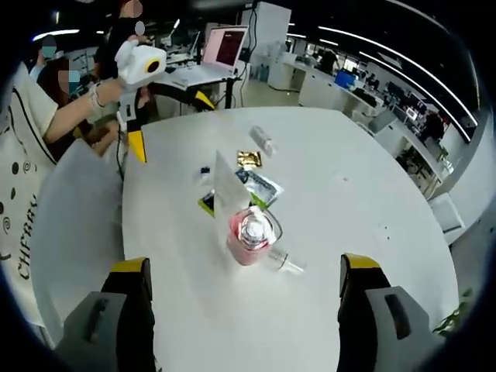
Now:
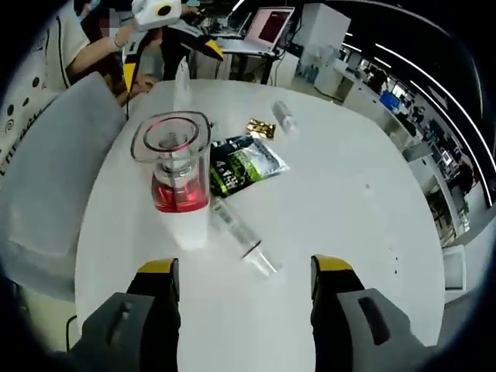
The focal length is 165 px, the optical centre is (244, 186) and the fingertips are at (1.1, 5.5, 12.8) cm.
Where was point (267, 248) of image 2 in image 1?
[293, 257]
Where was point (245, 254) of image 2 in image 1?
[280, 266]
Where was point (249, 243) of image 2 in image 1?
[281, 259]
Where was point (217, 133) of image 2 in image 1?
[215, 176]
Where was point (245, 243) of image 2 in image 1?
[278, 260]
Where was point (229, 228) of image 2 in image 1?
[267, 253]
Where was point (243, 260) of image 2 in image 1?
[279, 270]
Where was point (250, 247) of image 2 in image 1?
[282, 261]
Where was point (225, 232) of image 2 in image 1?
[265, 257]
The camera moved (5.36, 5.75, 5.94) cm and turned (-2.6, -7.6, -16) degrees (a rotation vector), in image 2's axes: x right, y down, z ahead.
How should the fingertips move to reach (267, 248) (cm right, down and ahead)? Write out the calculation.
In image 1: (293, 257)
Lens distortion: small
Corrected for the turn = (293, 257) rotated by (2.6, 7.6, 16) degrees = (295, 265)
Disparity in x = 295 - 267 = 28 px
Pixels from centre = 295 - 244 = 51 px
Depth = (focal length · move right - pixels from centre · move ahead) / disparity = (165 · 5.36 - 51 · 5.94) / 28 = (884.4 - 302.94) / 28 = 581.46 / 28 = 20.8 cm
Right of the camera ≈ 3.0 cm
Down from the camera ≈ 8.3 cm
Offset = (right, down, depth) - fingertips = (3.0, 8.3, 20.8) - (1.1, 5.5, 12.8) = (1.9, 2.8, 8.0) cm
Would the fingertips close on that exact spot? no
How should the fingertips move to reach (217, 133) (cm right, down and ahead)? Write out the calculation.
In image 1: (215, 176)
Lens distortion: too large to triangulate
Estimated depth ≈ 32.7 cm
Right of the camera ≈ -5.7 cm
Down from the camera ≈ -11.1 cm
Offset = (right, down, depth) - fingertips = (-5.7, -11.1, 32.7) - (1.1, 5.5, 12.8) = (-6.8, -16.6, 19.9) cm
Would the fingertips close on that exact spot? no
